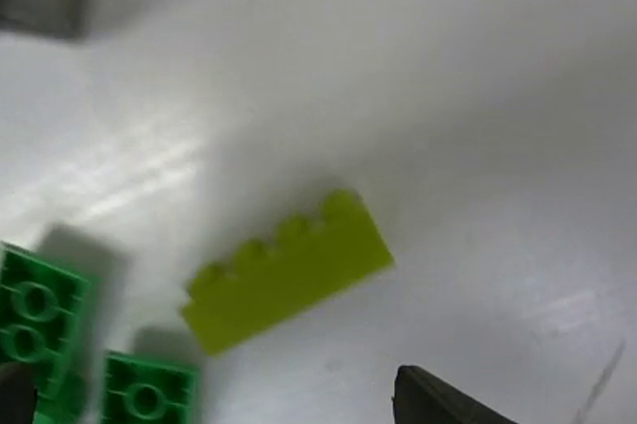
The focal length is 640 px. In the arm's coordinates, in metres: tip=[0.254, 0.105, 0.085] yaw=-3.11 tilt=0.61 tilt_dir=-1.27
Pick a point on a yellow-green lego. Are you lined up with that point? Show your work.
Yellow-green lego: at (241, 296)
Spot straight below the gripper: (243, 321)
Offset right in the picture ≈ -0.001 m
Offset up in the picture ≈ 0.008 m
Picture right, in the arm's axes = (cos(yaw), sin(yaw)) = (cos(-3.11), sin(-3.11)) = (-1.000, -0.032)
Picture up, in the arm's axes = (-sin(yaw), cos(yaw)) = (0.032, -1.000)
Move = offset right · picture right + offset up · picture up = -0.001 · (-1.000, -0.032) + 0.008 · (0.032, -1.000) = (0.001, -0.008) m
Target = tip + move = (0.254, 0.105) + (0.001, -0.008) = (0.255, 0.097) m
Distance to move = √(0.001² + (-0.008)²) = 0.008 m
Lined up (within 0.02 m)? 0.008 < 0.02, so yes
